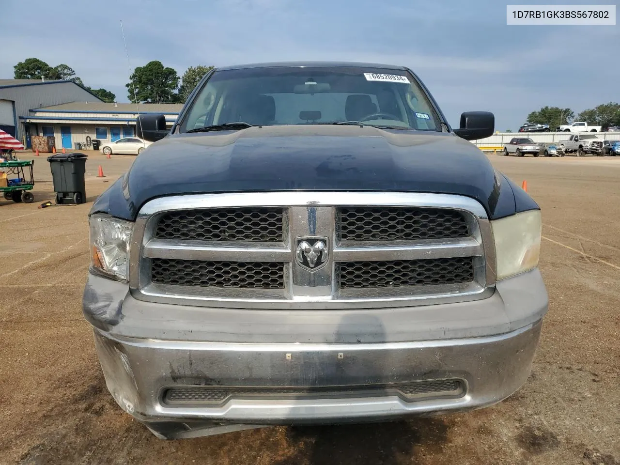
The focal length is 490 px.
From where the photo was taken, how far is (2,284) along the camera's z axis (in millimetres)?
4824

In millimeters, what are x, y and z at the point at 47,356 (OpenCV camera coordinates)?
(-1745, 822, 3270)

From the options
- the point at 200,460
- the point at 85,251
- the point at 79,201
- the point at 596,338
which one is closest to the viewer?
the point at 200,460

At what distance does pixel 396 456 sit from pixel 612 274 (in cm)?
401

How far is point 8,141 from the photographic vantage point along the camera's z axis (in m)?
11.5

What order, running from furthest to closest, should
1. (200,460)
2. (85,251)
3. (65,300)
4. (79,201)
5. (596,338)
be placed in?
(79,201) → (85,251) → (65,300) → (596,338) → (200,460)

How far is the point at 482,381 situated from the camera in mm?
1825

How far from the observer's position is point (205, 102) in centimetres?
343

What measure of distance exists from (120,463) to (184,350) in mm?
896

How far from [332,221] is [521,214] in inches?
32.0

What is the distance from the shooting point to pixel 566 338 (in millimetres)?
3510

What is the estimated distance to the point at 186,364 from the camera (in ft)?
5.65

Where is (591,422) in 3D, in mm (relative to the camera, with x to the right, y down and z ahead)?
(1421, 961, 2488)

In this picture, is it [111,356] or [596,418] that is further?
[596,418]

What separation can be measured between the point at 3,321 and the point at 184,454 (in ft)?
7.92

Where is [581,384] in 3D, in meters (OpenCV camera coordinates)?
(1.58, 0.89, 2.88)

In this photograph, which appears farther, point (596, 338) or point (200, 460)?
point (596, 338)

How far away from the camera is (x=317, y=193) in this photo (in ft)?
5.89

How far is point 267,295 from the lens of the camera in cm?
186

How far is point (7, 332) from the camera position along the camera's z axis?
12.0 feet

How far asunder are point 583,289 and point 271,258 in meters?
3.91

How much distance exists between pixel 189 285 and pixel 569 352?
2666mm

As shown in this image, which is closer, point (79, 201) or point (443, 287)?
point (443, 287)
